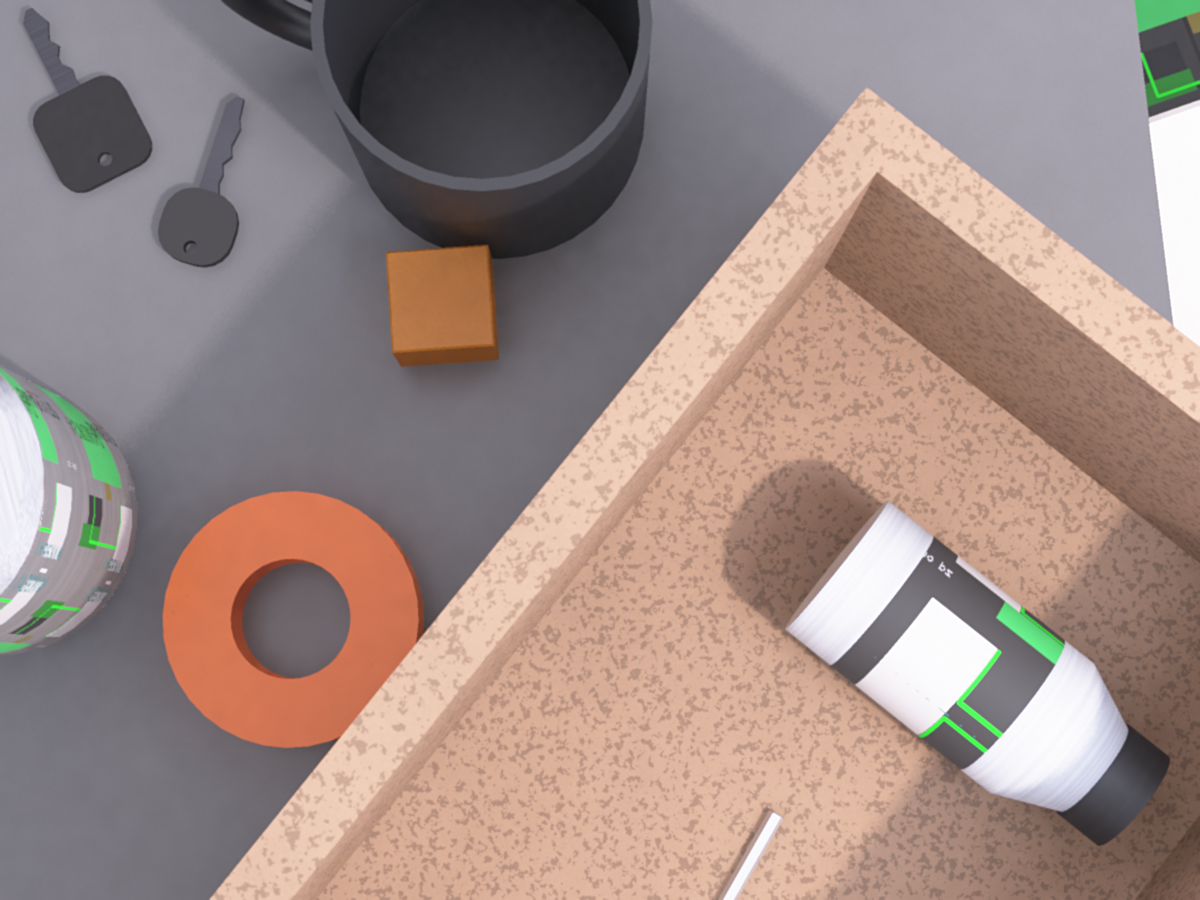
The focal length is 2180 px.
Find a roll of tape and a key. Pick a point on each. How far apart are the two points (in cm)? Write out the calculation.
Roll of tape: at (224, 591), depth ≈ 58.2 cm
Key: at (205, 204), depth ≈ 60.8 cm
Offset across the image ≈ 10.7 cm
Depth offset = 60.8 − 58.2 = 2.6 cm
Distance = √(offset across the image² + depth offset²) = √(10.7² + 2.6²) = 11.0 cm
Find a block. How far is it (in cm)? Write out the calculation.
Position in the image: (442, 305)
Edges: (438, 248), (446, 363)
Span in the image = √((446 − 438)² + (363 − 248)²) = 115 px
Real span ≈ 3.2 cm
Depth = focal length × real span ÷ span in the image = 2180 × 3.2 ÷ 115 = 60.7 cm
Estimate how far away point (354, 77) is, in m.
0.594
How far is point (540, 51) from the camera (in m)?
0.613
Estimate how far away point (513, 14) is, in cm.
61.4
